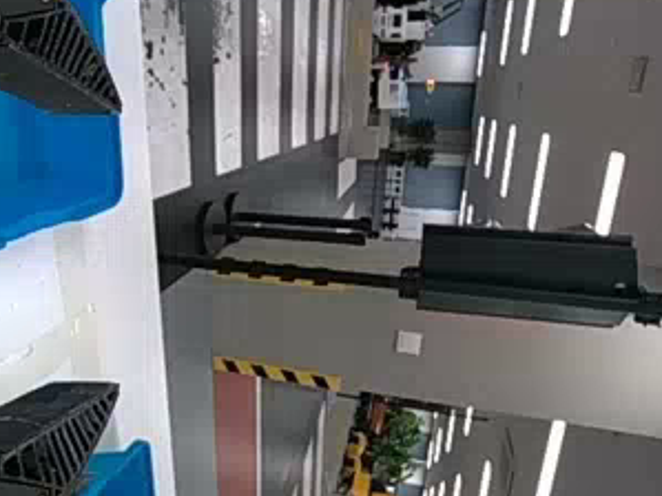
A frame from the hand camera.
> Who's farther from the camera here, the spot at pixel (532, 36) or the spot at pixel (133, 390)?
the spot at pixel (532, 36)
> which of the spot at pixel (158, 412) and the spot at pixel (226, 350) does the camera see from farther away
the spot at pixel (226, 350)
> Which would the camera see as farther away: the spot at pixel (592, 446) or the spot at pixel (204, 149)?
the spot at pixel (592, 446)
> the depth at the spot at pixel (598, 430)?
approximately 12.7 ft
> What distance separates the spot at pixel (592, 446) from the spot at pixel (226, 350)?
approximately 9.9 ft
